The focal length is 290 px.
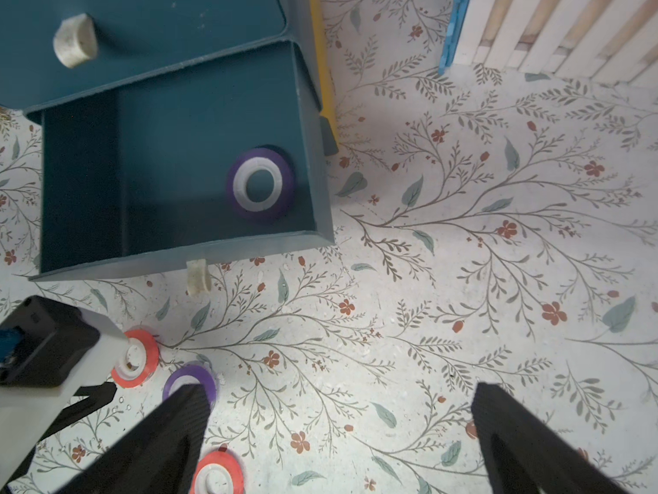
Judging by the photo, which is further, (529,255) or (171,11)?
(529,255)

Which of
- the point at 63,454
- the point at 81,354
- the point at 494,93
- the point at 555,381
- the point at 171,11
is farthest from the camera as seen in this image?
the point at 63,454

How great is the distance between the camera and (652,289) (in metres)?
0.234

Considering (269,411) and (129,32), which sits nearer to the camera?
(129,32)

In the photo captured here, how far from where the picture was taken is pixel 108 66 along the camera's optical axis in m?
0.164

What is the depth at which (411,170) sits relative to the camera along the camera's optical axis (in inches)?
11.33

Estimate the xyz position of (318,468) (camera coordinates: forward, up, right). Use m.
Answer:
(0.274, -0.190, -0.009)

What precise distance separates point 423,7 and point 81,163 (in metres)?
0.354

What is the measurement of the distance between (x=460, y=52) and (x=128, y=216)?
338 mm

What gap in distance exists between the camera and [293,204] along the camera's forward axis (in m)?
0.225

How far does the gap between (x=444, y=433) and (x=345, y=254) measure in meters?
0.172

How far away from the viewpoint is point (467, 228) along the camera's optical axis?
270mm

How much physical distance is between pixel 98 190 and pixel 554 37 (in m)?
0.393

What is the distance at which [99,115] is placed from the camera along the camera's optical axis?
24.3 cm

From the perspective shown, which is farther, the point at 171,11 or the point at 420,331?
the point at 420,331

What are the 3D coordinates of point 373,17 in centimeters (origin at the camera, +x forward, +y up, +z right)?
(31.6, 24.1, 5.0)

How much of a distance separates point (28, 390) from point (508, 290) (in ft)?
1.076

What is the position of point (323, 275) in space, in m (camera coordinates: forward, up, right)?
(0.294, -0.026, -0.005)

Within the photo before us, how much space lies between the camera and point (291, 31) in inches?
6.11

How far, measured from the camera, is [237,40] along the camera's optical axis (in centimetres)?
15.6

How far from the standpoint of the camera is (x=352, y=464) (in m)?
0.268

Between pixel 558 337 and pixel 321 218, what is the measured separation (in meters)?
0.233

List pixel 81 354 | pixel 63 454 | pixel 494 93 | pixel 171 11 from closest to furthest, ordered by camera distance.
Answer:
pixel 171 11 < pixel 81 354 < pixel 494 93 < pixel 63 454
